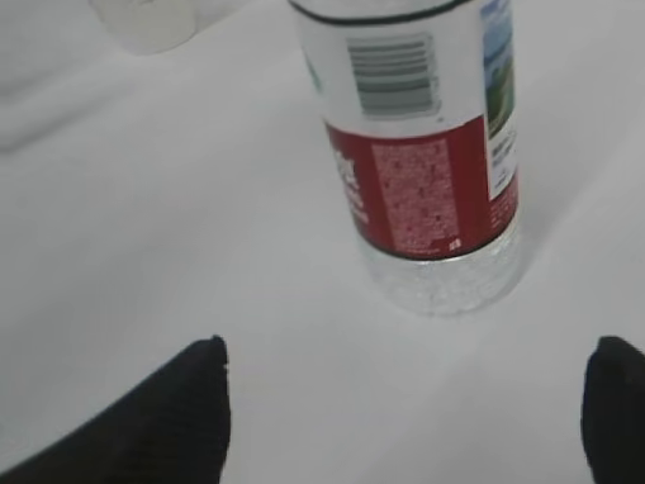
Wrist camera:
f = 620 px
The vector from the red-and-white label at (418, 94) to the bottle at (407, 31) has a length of 2 centimetres.
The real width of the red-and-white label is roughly 6 centimetres.
